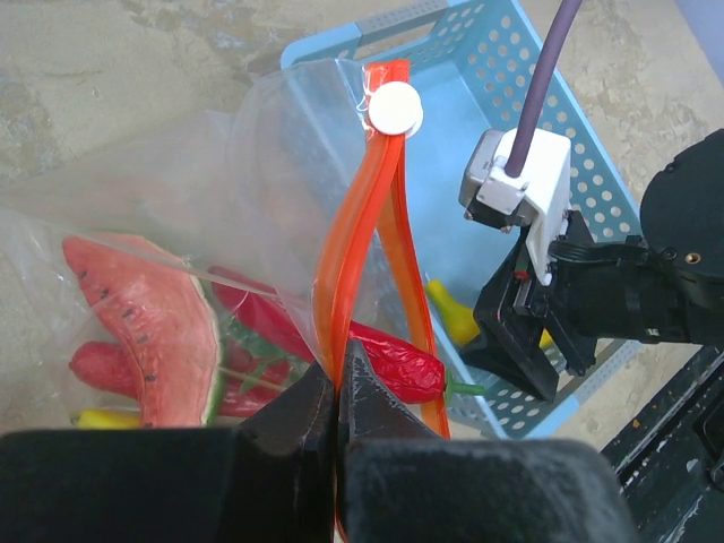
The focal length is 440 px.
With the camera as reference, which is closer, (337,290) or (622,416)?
(337,290)

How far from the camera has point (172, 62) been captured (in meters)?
0.328

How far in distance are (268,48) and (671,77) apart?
1.603ft

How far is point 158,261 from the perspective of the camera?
0.253 metres

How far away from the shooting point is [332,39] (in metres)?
0.291

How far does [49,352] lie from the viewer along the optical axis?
268 millimetres

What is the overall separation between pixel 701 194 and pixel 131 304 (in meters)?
0.274

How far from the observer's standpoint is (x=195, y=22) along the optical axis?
1.114 feet

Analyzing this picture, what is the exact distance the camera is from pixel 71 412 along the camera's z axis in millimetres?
264

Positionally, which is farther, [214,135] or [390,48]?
[390,48]

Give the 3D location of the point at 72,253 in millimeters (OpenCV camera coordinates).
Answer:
(-176, -13, 261)

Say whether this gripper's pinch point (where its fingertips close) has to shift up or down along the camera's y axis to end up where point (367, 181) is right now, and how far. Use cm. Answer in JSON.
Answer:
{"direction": "up", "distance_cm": 5.1}

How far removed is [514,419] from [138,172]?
0.305m

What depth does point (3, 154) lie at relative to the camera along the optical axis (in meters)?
0.280

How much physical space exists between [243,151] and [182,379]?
17.5 centimetres

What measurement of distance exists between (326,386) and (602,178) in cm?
34.3

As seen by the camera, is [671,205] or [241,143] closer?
[671,205]

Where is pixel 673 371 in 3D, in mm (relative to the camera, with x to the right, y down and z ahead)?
(313, 98, 445)

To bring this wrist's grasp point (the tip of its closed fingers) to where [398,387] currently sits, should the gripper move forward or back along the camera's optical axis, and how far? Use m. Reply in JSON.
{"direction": "forward", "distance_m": 0.063}

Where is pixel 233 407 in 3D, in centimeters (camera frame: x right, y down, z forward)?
(-7.7, 7.6, 25.3)

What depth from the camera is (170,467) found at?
0.102 ft

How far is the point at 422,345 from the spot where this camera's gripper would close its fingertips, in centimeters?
8.0

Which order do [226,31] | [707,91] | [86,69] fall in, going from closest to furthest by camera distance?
[86,69], [226,31], [707,91]

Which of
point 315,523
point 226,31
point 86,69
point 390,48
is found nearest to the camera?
point 315,523

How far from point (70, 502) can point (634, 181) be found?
1.822 feet

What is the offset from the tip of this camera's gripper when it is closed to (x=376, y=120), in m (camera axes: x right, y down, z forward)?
(0.011, -0.070, -0.020)

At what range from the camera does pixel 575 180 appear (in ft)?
1.237
